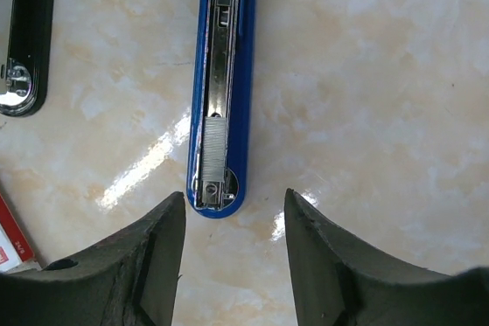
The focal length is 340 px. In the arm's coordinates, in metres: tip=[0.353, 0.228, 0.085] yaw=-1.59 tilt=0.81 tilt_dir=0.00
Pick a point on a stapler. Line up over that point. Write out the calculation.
Stapler: pixel (218, 161)
Spot straight below the gripper: (238, 180)
Error right in the picture ~ -0.011 m
Error up in the picture ~ 0.014 m
Picture right, in the arm's axes = (cos(yaw), sin(yaw)) = (cos(-1.59), sin(-1.59)) = (-0.019, -1.000)
Picture up, in the arm's axes = (-sin(yaw), cos(yaw)) = (1.000, -0.019)
Move = error right * picture right + error up * picture up = -0.011 * (-0.019, -1.000) + 0.014 * (1.000, -0.019) = (0.014, 0.011) m
Target = tip + move = (0.353, 0.228) + (0.014, 0.011) = (0.367, 0.239) m
Distance to move = sqrt(0.014**2 + 0.011**2) = 0.018 m
Lined up before moving (within 0.02 m)? 0.018 < 0.02, so yes
